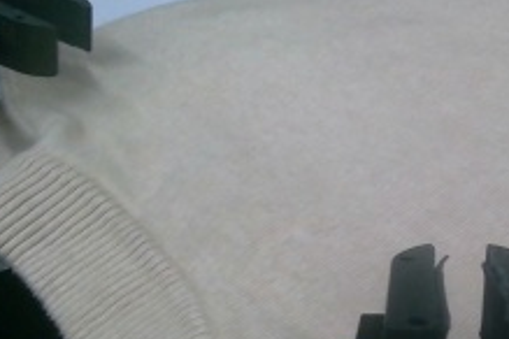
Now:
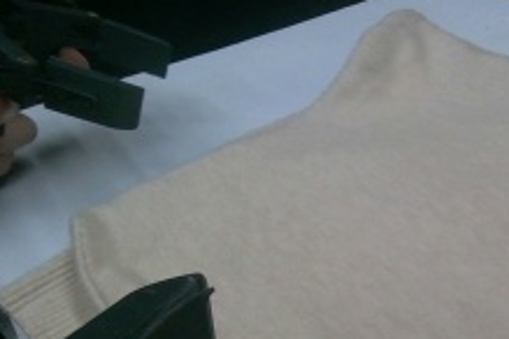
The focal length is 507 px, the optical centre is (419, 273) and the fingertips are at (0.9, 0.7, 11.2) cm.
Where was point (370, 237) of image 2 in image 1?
[276, 72]
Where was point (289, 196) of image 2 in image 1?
[202, 44]
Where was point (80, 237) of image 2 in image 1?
[7, 85]
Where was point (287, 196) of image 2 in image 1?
[200, 44]
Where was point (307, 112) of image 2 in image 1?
out of view
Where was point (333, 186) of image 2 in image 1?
[245, 36]
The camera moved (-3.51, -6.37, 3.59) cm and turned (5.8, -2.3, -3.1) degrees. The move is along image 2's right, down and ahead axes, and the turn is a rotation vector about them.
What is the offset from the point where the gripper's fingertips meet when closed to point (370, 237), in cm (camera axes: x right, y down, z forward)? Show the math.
Same point in image 1: (276, 72)
Lens distortion: small
Without the rotation = (276, 72) rotated by (-5.8, 2.3, 3.1) degrees = (311, 124)
Shift in y = 124 - 237 = -113 px
Pixels from centre = 124 - 273 = -149 px
Depth = (focal length * move down - pixels from centre * move ahead) / shift = (507 * (-6.37) - (-149) * 3.59) / (-113) = (-3229.59 - (-534.91)) / (-113) = -2694.68 / (-113) = 23.8 cm
Right of the camera = (x - centre x) * depth / focal length = (370 - 419) * 23.8 / 507 = -2.3 cm
Down from the camera = (y - centre y) * depth / focal length = (237 - 273) * 23.8 / 507 = -1.7 cm
From the fingertips = (right, down, depth) - fingertips = (-2.3, -1.7, 23.8) - (0.9, 0.7, 11.2) = (-3.2, -2.4, 12.6) cm
Between the fingers? no
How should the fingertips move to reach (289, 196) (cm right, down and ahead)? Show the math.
Same point in image 1: (202, 44)
Lens distortion: small
Without the rotation = (202, 44) rotated by (-5.8, 2.3, 3.1) degrees = (244, 96)
Shift in y = 96 - 196 = -100 px
Pixels from centre = 96 - 273 = -177 px
Depth = (focal length * move down - pixels from centre * move ahead) / shift = (507 * (-6.37) - (-177) * 3.59) / (-100) = (-3229.59 - (-635.43)) / (-100) = -2594.16 / (-100) = 25.9 cm
Right of the camera = (x - centre x) * depth / focal length = (289 - 419) * 25.9 / 507 = -6.6 cm
Down from the camera = (y - centre y) * depth / focal length = (196 - 273) * 25.9 / 507 = -3.9 cm
From the fingertips = (right, down, depth) - fingertips = (-6.6, -3.9, 25.9) - (0.9, 0.7, 11.2) = (-7.5, -4.6, 14.7) cm
Between the fingers? no
